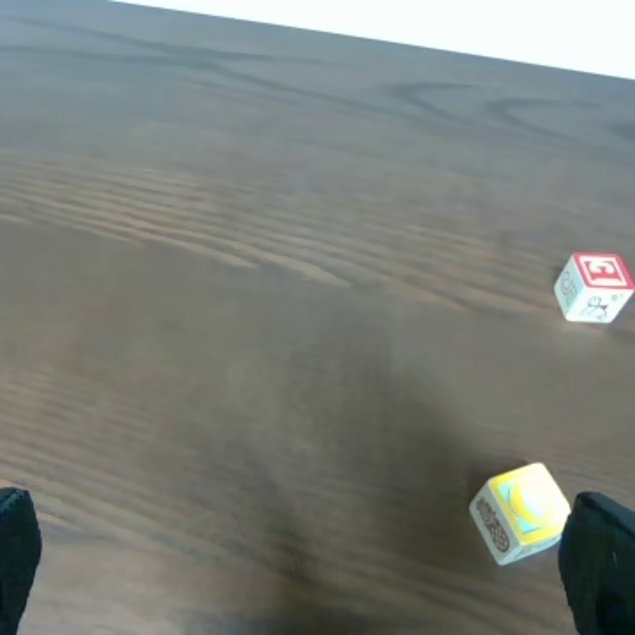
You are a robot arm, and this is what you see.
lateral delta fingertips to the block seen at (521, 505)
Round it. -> 10 centimeters to the right
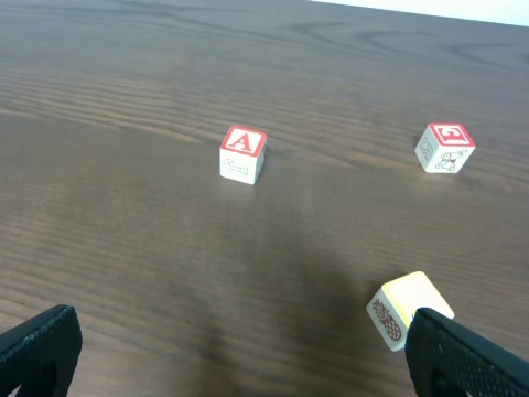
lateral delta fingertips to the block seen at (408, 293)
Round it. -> 9 centimeters to the right
